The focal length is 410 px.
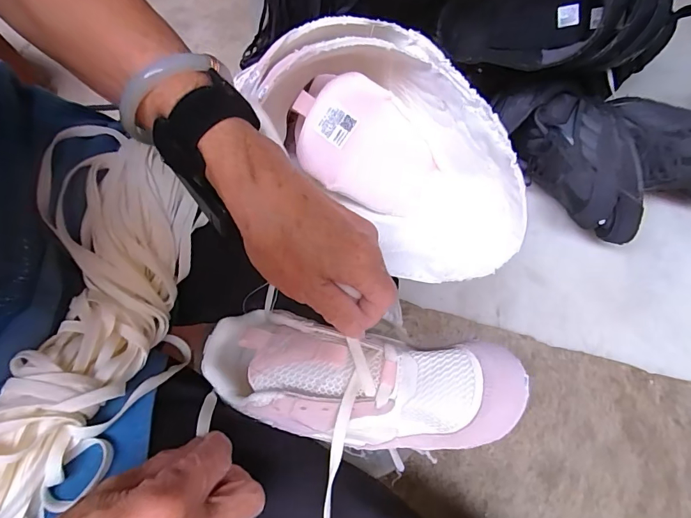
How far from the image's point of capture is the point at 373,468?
1.169ft

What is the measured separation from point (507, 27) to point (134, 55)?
0.589m

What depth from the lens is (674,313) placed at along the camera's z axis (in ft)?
2.078

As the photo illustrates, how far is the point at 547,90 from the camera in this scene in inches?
24.56

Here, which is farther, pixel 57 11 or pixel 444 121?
pixel 444 121

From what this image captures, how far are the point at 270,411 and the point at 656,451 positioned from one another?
0.591 meters

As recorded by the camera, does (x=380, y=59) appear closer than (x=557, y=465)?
Yes

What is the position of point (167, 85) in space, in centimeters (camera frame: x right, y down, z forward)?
(-9.1, -8.9, 21.0)

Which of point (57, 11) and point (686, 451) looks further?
point (686, 451)

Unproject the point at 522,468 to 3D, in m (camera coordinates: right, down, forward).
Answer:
(0.244, 0.290, 0.572)

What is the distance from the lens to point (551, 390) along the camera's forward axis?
0.602m

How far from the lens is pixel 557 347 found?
62.7cm

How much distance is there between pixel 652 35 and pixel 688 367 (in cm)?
47.4

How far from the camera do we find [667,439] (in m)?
0.579

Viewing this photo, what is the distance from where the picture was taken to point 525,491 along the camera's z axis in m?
0.565

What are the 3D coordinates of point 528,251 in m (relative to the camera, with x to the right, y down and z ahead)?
(0.293, -0.013, 0.661)

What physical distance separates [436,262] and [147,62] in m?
0.211

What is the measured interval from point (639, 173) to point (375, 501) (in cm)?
56.8

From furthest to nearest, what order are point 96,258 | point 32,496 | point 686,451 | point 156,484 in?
point 686,451 → point 96,258 → point 32,496 → point 156,484

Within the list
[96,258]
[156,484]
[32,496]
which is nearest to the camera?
[156,484]

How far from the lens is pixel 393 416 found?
266 mm

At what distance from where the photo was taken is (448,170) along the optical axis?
0.302 meters

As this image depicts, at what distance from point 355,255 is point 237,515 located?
14.8 cm
